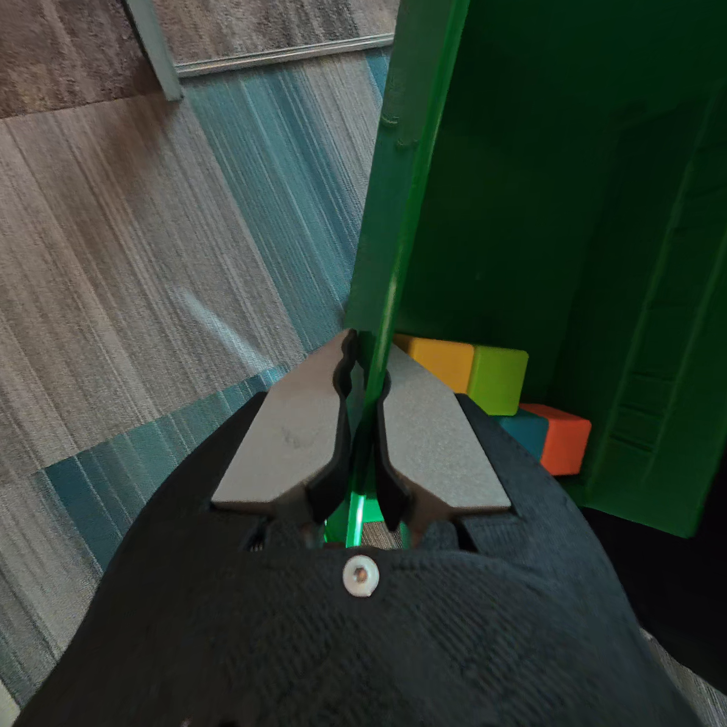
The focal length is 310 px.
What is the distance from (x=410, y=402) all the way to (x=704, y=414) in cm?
20.1

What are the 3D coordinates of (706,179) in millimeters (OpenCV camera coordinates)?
(202, -108, 180)

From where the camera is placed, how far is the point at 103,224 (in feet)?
2.789

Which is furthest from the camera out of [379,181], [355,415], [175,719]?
[379,181]

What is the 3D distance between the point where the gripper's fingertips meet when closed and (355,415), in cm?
5.1

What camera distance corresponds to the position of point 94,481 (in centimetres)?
83.4

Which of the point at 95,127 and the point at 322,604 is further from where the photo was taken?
the point at 95,127

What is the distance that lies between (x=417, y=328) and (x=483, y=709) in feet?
0.579

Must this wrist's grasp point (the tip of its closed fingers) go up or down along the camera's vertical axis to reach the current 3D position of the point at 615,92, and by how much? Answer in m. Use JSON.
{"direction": "up", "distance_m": 0.161}

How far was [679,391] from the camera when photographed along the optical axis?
0.184 metres

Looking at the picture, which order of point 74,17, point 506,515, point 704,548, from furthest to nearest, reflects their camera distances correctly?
point 74,17
point 704,548
point 506,515

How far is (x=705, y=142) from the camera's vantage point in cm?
18.1

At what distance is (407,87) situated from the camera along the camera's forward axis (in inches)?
4.52

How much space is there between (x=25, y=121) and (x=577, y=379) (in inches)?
53.71

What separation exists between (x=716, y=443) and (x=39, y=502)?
126.2 cm

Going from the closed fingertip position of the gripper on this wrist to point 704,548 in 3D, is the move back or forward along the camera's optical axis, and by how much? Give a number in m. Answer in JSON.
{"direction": "forward", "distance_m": 0.042}

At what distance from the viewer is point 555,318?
0.771 ft

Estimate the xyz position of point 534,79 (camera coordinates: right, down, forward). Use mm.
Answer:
(107, -178, 191)

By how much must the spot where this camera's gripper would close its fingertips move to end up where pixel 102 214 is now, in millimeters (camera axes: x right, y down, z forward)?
(-727, -399, 697)

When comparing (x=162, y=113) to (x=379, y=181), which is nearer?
(x=379, y=181)

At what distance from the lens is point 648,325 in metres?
0.198

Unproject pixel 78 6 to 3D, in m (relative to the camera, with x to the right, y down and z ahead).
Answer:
(-0.786, -0.984, 0.841)

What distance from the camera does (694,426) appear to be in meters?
0.178

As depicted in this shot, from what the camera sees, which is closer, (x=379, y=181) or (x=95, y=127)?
(x=379, y=181)

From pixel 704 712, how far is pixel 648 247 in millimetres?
2685

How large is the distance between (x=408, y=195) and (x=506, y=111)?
6.48 inches

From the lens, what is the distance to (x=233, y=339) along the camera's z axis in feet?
3.090
